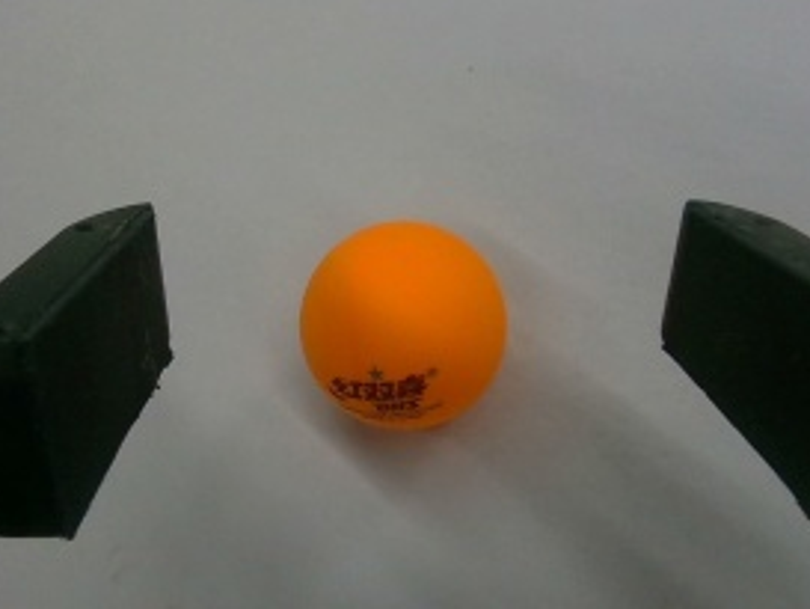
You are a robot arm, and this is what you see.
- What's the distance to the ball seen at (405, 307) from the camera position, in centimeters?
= 11.1
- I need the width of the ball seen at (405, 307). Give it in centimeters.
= 3.7
